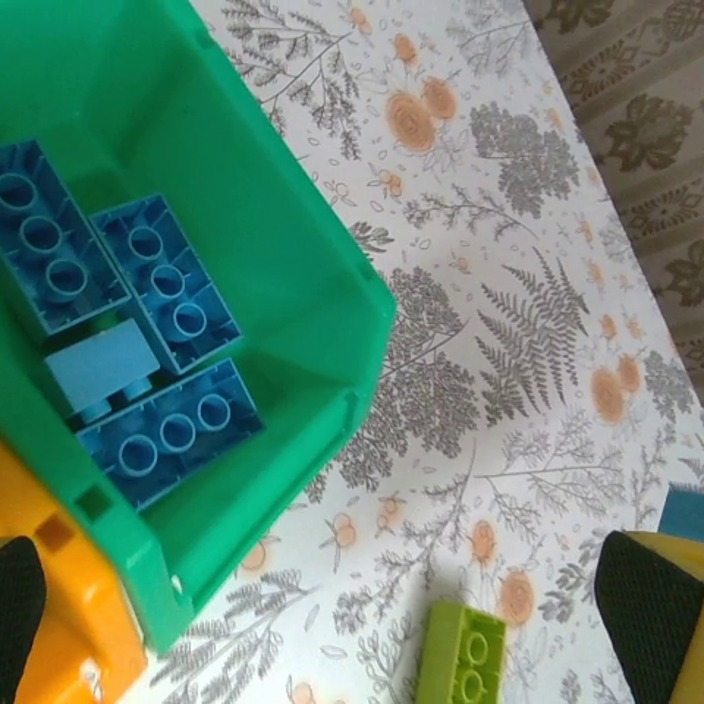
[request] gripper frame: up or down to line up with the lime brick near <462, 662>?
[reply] Go down.
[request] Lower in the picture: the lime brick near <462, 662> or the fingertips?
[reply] The lime brick near <462, 662> is lower in the picture.
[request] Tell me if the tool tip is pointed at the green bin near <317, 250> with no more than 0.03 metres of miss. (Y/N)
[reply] Y.
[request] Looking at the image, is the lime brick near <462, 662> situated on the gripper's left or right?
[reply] Right, as far as I can tell.
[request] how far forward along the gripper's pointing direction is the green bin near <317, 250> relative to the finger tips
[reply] 11.9 centimetres forward.
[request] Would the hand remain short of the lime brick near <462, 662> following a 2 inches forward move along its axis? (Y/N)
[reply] Y.
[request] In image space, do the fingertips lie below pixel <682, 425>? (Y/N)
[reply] Y.
